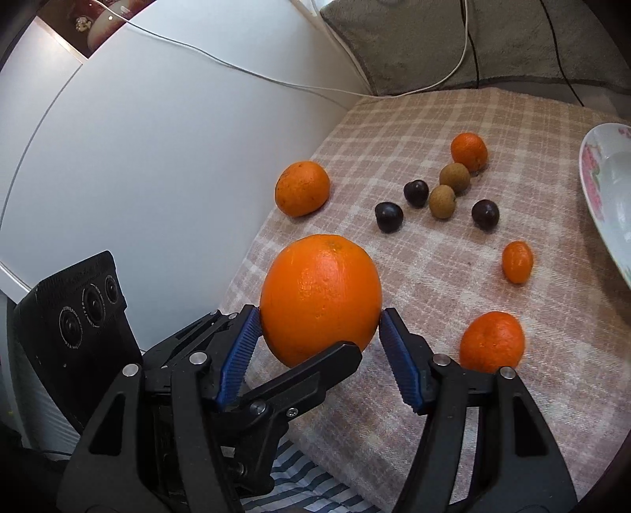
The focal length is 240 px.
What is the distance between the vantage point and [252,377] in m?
0.223

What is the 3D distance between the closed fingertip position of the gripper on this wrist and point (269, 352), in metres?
0.130

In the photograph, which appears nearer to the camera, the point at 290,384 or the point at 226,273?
the point at 290,384

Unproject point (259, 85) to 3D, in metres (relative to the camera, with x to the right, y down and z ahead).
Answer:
(-0.085, -0.243, 0.293)

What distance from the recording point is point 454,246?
0.550 ft

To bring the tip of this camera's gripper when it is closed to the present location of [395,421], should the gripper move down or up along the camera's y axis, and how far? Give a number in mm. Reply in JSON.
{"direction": "down", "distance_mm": 77}

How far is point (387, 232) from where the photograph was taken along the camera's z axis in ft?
0.701

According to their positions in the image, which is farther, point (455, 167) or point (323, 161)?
point (323, 161)

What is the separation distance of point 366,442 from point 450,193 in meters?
0.200

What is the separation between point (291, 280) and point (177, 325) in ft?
1.044

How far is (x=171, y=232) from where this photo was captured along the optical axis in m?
0.288

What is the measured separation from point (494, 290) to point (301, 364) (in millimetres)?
134

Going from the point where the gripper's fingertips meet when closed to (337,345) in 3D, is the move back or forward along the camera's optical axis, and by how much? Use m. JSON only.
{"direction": "back", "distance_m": 0.037}

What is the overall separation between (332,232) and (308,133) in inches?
8.03

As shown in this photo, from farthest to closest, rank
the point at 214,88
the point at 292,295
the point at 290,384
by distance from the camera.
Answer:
the point at 214,88, the point at 292,295, the point at 290,384

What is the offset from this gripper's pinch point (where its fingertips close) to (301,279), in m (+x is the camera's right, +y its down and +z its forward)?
(-0.008, -0.023, -0.022)

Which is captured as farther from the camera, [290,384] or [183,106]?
[183,106]

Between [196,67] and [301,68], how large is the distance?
0.555ft

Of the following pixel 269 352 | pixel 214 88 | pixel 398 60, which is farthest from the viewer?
pixel 398 60

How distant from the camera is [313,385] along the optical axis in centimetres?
8.4

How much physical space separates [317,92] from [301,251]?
0.352m

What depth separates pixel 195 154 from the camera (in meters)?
0.278

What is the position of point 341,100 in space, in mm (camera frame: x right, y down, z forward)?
(44, -268, 377)

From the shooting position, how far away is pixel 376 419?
5.25 inches

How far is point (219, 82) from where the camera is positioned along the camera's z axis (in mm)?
259

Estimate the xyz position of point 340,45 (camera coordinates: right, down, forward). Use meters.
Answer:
(0.041, -0.357, 0.312)

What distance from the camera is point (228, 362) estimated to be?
0.243 ft
